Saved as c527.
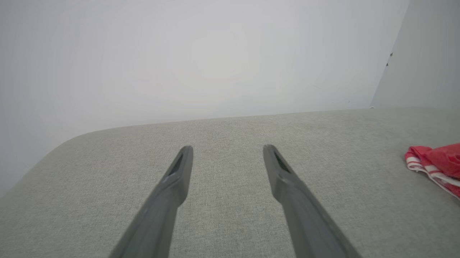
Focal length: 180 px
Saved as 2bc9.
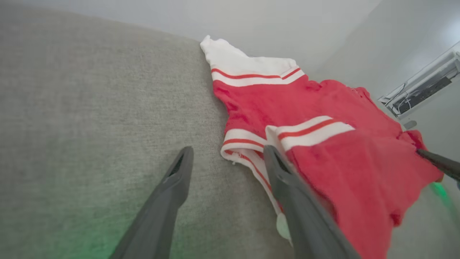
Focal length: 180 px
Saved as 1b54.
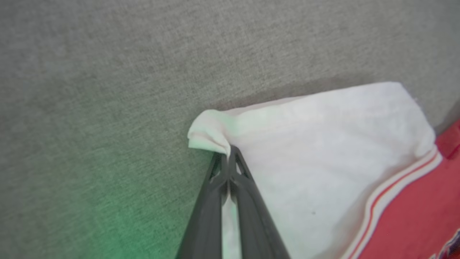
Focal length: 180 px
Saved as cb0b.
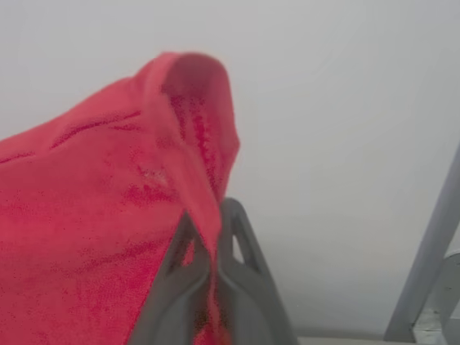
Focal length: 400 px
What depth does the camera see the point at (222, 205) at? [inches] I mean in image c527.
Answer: The camera is 8.7 inches from the point at (222, 205).
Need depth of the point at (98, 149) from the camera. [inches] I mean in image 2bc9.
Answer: The point at (98, 149) sits about 4.8 inches away.
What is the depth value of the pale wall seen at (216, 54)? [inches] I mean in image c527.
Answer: The pale wall seen at (216, 54) sits about 20.7 inches away.
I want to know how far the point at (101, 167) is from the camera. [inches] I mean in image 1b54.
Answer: Maybe 3.7 inches.
